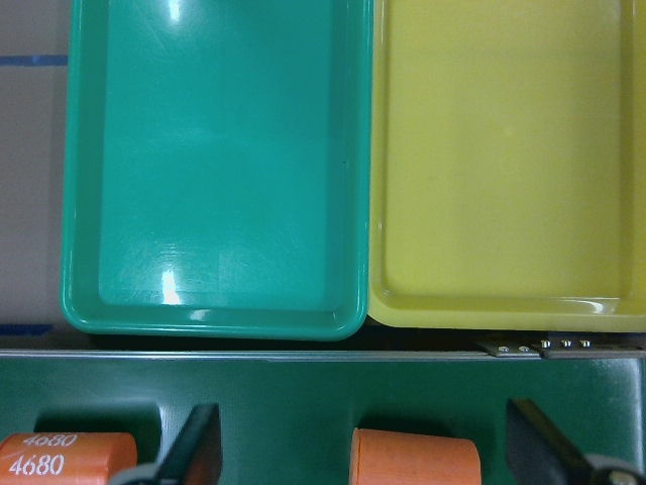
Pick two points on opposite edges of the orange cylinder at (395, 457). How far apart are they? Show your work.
Real span: about 8.4 cm
Endpoints: (351, 457), (478, 457)
Span in the image = 478 - 351 = 127 px
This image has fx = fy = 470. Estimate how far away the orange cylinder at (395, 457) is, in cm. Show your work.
Distance = focal length * real span / span in the image = 470 * 8.4 / 127 = 31.1 cm
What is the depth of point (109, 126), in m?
0.407
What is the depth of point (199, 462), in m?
0.122
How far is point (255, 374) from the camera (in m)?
0.337
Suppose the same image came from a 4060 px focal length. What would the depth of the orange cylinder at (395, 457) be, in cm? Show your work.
Distance = focal length * real span / span in the image = 4060 * 8.4 / 127 = 268.5 cm
